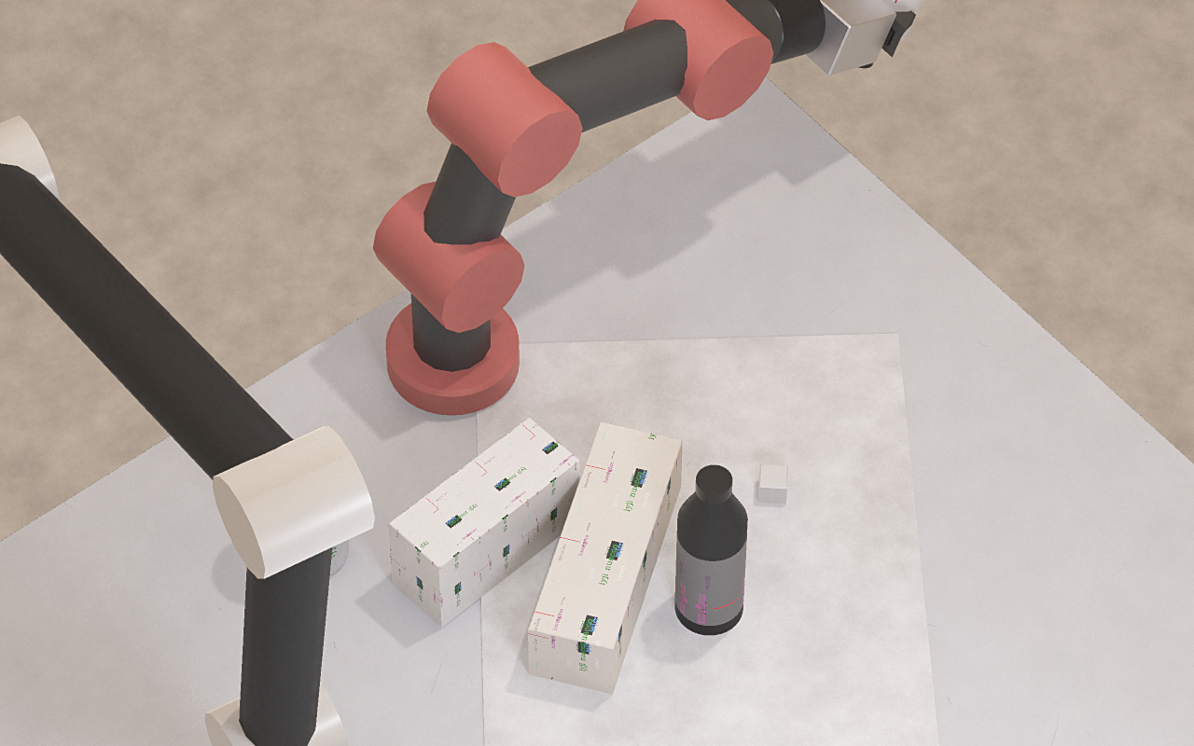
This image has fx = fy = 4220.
The picture puts the spot at (x=584, y=537) at a depth of 351 centimetres.
The camera sees the spot at (x=605, y=558) at a depth of 350 centimetres.
Depth comparison of the bottle at pixel (x=711, y=555) and the spot at (x=527, y=51): the farther is the spot at (x=527, y=51).
The distance from the camera to the box at pixel (x=604, y=558) comes out to 350 centimetres.
The distance of the bottle at pixel (x=711, y=555) from the spot at (x=605, y=558) is about 10 centimetres.
